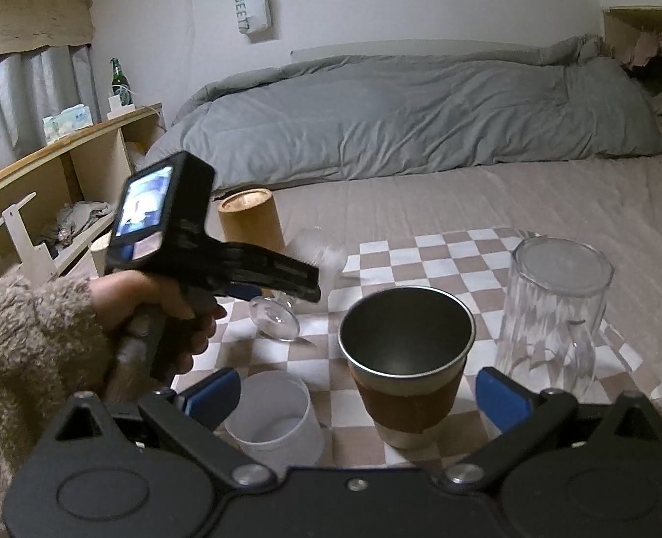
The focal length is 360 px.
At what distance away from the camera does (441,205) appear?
803 millimetres

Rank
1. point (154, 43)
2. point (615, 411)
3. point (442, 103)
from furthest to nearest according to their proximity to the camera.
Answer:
point (154, 43), point (442, 103), point (615, 411)

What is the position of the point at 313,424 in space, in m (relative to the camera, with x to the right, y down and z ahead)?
(-0.013, 0.109, 0.241)

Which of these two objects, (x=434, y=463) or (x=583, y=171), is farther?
(x=583, y=171)

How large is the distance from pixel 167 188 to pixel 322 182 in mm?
857

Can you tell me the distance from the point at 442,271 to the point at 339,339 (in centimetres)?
25.9

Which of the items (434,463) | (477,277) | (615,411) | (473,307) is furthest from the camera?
(477,277)

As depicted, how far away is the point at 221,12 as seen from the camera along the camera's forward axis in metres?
1.109

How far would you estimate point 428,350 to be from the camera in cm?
24.4

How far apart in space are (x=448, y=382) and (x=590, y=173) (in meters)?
1.020

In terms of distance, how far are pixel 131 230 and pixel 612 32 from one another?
1.932m

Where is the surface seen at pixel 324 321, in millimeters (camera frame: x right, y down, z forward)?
(-7, 57, 393)

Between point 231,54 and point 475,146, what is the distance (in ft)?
3.184

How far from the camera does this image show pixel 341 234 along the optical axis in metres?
0.752

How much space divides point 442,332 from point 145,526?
0.733 ft

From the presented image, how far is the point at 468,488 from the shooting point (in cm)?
4.9

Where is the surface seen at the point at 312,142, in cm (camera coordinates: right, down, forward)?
(-5.6, -36.6, 101.3)

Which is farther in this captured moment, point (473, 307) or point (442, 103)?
point (442, 103)

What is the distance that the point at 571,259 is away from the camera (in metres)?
0.204

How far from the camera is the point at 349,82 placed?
1096 millimetres

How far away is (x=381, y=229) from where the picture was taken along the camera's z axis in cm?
74.2

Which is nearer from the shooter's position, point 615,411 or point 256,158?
point 615,411

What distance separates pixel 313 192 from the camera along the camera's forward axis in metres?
0.998
